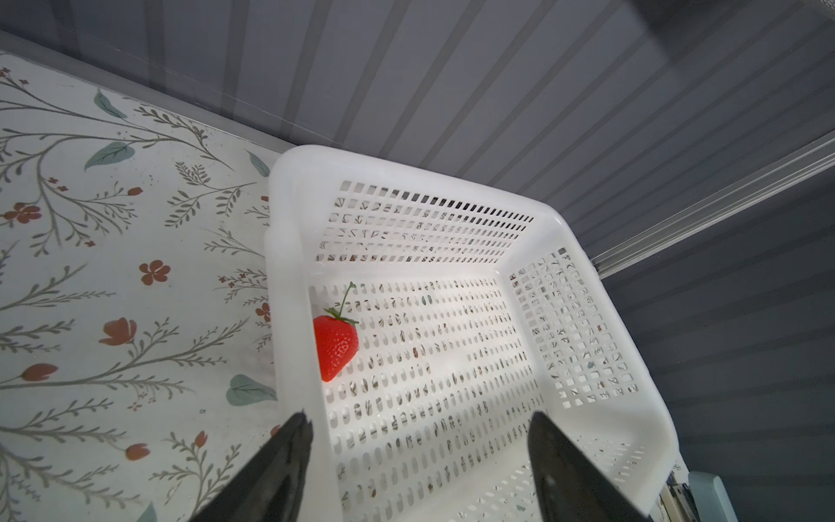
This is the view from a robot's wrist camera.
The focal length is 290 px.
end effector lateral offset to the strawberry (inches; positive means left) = 2.2
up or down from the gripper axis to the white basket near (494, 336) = down
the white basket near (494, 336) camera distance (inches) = 13.7
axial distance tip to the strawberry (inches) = 3.8
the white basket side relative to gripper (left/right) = right
